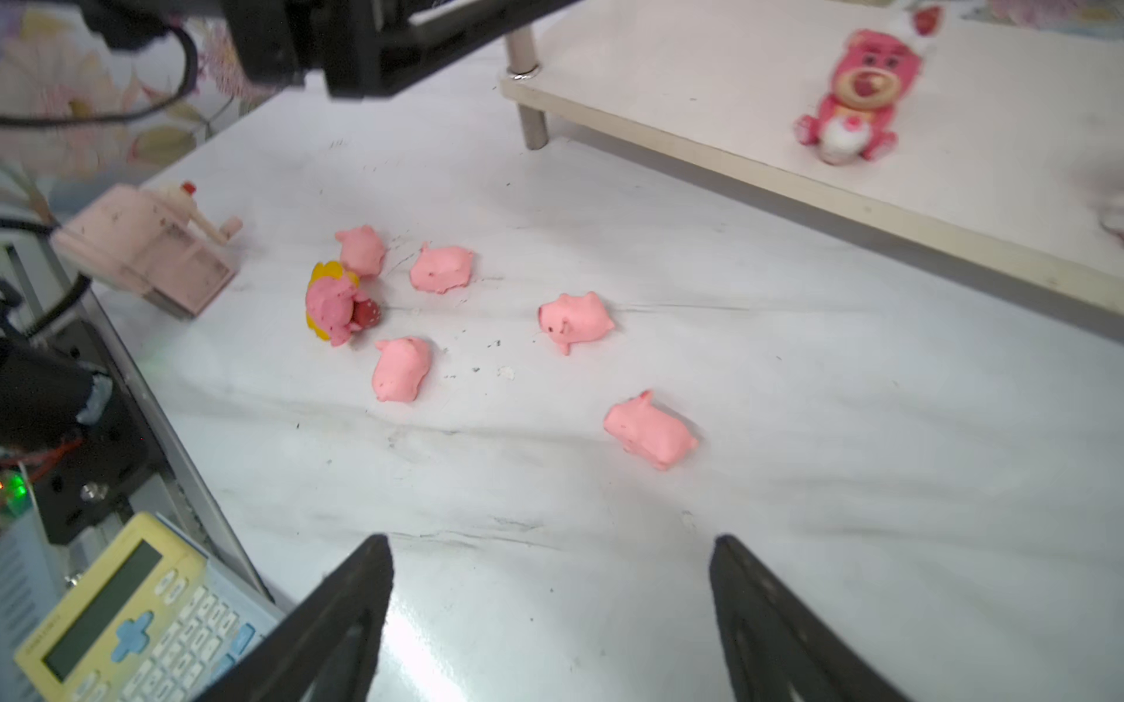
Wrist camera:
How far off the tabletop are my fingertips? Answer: 5.3 inches
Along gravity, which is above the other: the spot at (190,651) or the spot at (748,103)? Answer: the spot at (748,103)
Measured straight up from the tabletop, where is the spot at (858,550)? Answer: 0.0 inches
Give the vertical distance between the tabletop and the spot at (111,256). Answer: 2.8 inches
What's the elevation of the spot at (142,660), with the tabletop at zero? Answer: 0.8 inches
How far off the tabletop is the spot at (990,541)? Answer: 0.0 inches
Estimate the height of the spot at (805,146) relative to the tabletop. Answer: 2.6 inches
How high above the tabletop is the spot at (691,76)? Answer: 2.6 inches
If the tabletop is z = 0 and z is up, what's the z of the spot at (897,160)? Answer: 2.6 inches
